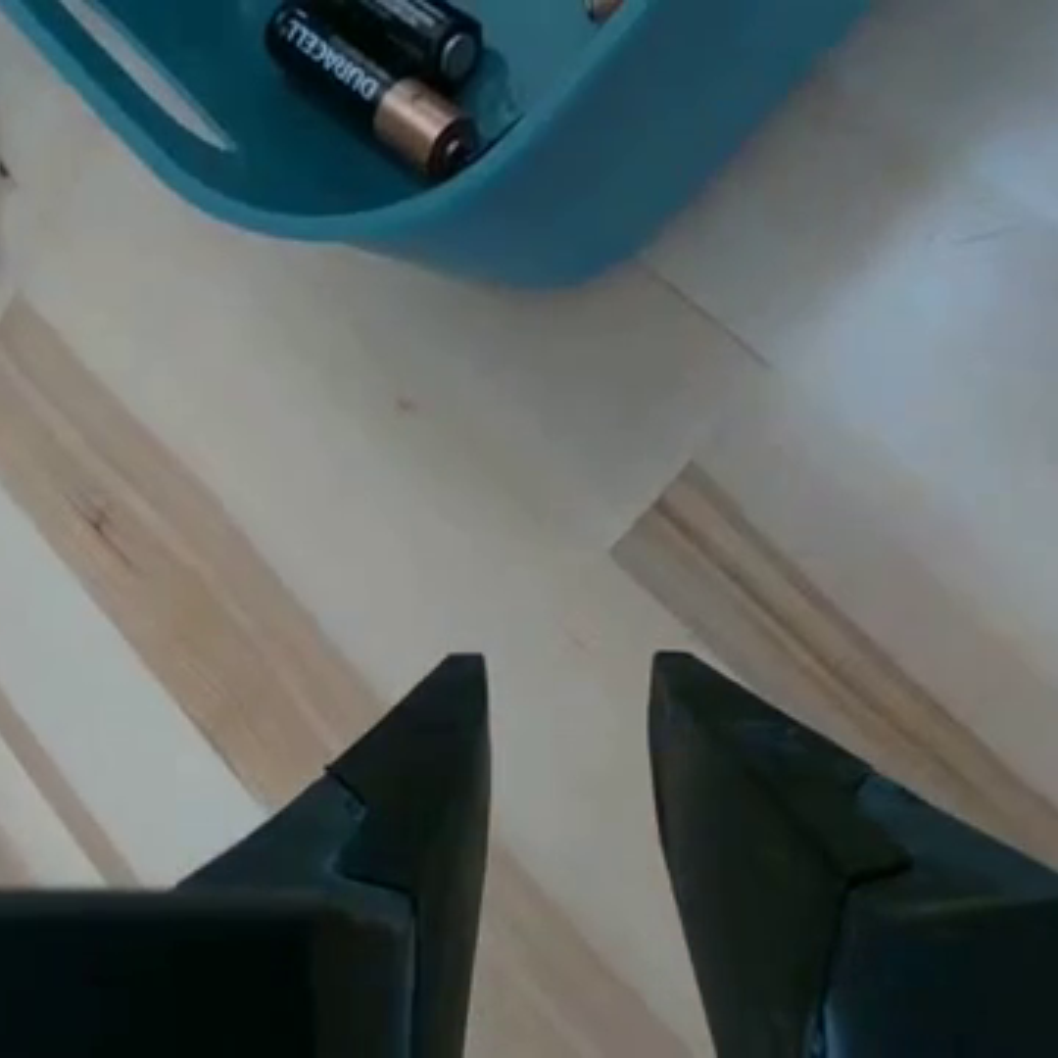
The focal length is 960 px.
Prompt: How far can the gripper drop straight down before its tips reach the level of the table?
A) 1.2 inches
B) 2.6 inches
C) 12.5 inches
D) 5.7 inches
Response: B

